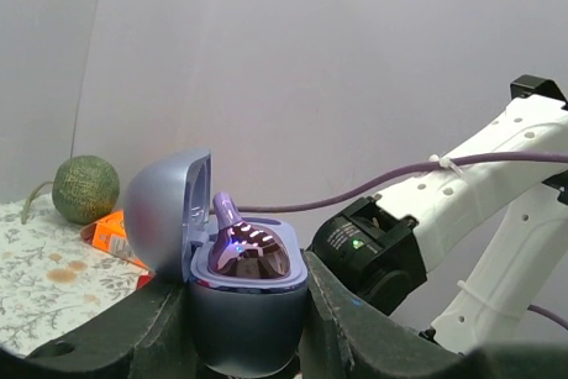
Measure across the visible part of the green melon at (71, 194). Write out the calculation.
Physical span: about 10.9 cm
Edges: (71, 158), (71, 221)
Span in the image = 221 - 158 = 63 px
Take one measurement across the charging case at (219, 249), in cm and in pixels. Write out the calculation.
Physical span: about 5.4 cm
Edges: (163, 161), (289, 361)
Span in the image = sqrt((289 - 163)^2 + (361 - 161)^2) = 236 px
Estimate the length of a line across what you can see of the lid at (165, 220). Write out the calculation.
Physical span: about 2.6 cm
Edges: (163, 277), (168, 159)
Span in the image = sqrt((168 - 163)^2 + (277 - 159)^2) = 118 px
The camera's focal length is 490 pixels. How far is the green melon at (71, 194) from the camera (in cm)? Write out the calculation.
Depth = focal length * physical span / span in the image = 490 * 10.9 / 63 = 84.8 cm
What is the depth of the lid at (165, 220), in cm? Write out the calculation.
Depth = focal length * physical span / span in the image = 490 * 2.6 / 118 = 10.8 cm
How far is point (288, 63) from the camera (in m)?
0.81
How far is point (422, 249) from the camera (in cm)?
36.8
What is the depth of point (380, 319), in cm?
9.2
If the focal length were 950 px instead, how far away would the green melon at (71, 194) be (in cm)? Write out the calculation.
Depth = focal length * physical span / span in the image = 950 * 10.9 / 63 = 164.4 cm
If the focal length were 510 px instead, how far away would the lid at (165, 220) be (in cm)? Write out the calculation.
Depth = focal length * physical span / span in the image = 510 * 2.6 / 118 = 11.2 cm
